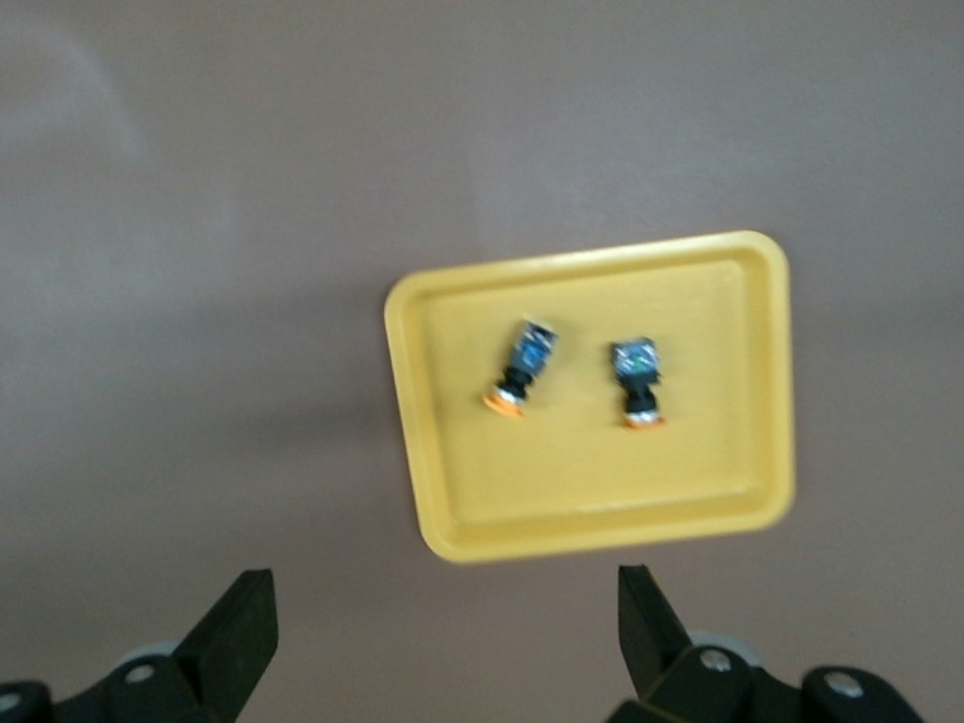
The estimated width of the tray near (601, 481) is 33.5 cm.
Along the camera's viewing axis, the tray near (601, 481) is 54.4 cm out.
